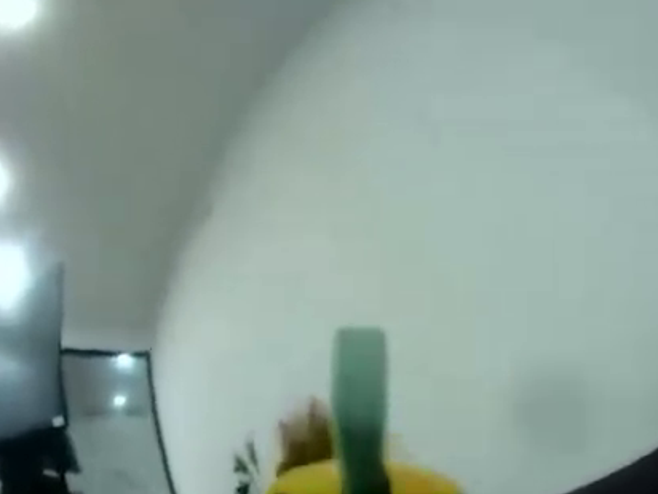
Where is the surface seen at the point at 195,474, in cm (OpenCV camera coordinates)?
(-78.9, 120.1, 144.0)

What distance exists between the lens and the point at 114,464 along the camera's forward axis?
1684 mm

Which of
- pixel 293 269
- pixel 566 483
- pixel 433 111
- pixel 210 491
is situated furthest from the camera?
pixel 210 491

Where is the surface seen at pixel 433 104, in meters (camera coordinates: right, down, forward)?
(0.217, -0.320, 0.668)

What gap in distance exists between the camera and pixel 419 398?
1.840ft

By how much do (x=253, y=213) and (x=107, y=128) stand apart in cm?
89.4

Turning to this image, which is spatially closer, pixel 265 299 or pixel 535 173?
pixel 535 173

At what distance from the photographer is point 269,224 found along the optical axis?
1.107 metres

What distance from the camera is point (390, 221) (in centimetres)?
70.2

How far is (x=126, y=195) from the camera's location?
5.180 feet

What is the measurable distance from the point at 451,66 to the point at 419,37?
181 millimetres

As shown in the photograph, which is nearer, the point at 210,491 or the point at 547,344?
the point at 547,344

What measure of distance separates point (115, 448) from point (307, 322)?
7.169 feet

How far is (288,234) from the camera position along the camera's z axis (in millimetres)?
1001

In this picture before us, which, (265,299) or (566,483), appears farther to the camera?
(265,299)

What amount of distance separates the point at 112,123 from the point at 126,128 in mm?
82

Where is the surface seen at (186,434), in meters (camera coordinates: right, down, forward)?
(-0.860, 1.022, 1.585)

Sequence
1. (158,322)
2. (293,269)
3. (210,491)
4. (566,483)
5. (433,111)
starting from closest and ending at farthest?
(566,483), (433,111), (293,269), (210,491), (158,322)

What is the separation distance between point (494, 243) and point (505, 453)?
1.155 ft

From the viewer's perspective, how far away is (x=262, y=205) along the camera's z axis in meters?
1.173

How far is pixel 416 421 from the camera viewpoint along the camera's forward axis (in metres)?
0.553

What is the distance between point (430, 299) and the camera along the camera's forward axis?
58.8cm

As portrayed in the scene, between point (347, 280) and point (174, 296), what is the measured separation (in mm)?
1587
